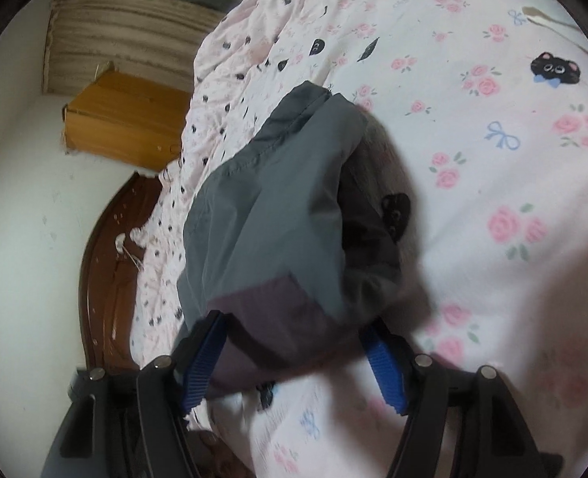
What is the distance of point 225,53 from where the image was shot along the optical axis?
1.909 ft

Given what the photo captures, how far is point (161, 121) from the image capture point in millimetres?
1479

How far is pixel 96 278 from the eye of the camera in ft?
3.869

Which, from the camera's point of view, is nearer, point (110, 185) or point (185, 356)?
point (185, 356)

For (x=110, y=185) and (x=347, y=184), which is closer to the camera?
(x=347, y=184)

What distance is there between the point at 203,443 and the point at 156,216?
141.1cm

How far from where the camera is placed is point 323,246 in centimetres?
8.5

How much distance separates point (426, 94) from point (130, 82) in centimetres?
232.4

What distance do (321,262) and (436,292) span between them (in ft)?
0.151

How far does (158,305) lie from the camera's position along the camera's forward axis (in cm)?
83.0

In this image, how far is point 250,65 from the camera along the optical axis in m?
0.567

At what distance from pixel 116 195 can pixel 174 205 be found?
0.997 m

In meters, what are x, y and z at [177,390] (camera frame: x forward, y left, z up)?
(0.063, 0.039, -0.050)

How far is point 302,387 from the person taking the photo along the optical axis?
0.118 m

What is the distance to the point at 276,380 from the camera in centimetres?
13.5

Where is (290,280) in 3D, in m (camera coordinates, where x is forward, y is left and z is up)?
(0.091, 0.001, -0.015)

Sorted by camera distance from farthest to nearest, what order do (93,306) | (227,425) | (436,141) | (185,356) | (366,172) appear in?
(93,306), (227,425), (366,172), (436,141), (185,356)

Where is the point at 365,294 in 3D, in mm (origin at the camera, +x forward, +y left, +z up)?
(84, -26, -20)

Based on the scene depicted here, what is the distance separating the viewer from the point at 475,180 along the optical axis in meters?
0.076

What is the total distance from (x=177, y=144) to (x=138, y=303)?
113.1 cm

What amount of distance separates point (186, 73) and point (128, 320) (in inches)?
76.25

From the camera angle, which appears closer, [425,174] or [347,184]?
[425,174]

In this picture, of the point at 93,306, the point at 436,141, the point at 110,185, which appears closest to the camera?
the point at 436,141
